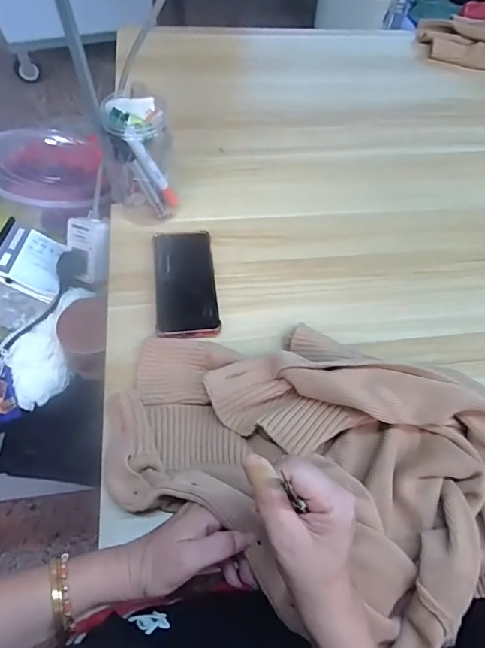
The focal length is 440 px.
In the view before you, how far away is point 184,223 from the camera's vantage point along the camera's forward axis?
0.627m

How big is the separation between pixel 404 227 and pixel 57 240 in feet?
1.793

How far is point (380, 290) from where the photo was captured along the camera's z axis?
0.607 m

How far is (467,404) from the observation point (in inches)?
17.25

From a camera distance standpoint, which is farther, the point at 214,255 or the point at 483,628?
the point at 214,255

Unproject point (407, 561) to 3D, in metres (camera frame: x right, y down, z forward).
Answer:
(0.149, 0.215, 0.402)

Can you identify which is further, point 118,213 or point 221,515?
point 118,213

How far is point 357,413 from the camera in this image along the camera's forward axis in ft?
1.450

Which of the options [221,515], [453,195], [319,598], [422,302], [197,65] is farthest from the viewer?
[197,65]

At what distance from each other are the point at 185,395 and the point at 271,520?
213 millimetres

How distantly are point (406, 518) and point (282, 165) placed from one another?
54.4 cm

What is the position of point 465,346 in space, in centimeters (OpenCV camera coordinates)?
(29.1, 2.9, 57.7)

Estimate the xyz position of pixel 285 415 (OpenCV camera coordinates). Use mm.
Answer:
(43, 91, 443)

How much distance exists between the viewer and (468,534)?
407 mm

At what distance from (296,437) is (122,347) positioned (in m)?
0.230

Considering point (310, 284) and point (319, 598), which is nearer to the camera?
point (319, 598)

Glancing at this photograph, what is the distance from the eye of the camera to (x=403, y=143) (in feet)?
2.566

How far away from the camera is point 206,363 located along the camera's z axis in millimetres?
499

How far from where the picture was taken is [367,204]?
26.51 inches

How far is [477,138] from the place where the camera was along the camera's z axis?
2.652 feet

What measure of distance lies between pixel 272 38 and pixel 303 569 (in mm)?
983

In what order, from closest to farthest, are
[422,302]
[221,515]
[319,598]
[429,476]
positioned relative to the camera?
[319,598]
[221,515]
[429,476]
[422,302]

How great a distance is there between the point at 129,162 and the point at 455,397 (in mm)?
459
